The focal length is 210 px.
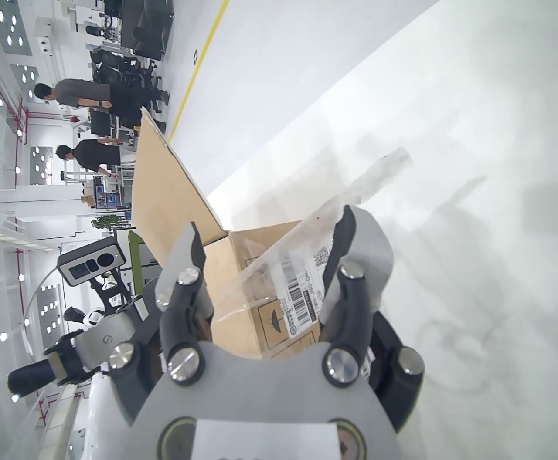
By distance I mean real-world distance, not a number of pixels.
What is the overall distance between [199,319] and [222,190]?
1.611ft

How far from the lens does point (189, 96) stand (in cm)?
241.2

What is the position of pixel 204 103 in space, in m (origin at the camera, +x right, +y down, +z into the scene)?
(-0.695, -1.241, 2.121)

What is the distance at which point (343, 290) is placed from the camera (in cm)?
7.5

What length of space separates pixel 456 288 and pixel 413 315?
0.05 m

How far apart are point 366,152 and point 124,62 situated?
455.9cm

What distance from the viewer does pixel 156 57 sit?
3111mm

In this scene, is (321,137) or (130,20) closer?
(321,137)

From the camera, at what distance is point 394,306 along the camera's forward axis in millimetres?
215

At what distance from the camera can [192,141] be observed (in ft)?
8.12

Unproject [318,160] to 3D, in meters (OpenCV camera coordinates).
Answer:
(0.065, -0.084, 0.284)

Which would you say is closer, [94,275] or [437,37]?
[437,37]

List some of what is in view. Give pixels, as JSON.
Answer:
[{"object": "clear plastic bag", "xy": [305, 243]}]

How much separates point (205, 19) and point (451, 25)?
267.1 centimetres

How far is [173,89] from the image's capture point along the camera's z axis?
291.7cm

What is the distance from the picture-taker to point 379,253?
8.2 centimetres

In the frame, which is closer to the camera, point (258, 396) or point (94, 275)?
point (258, 396)

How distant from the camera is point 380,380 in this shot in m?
0.07
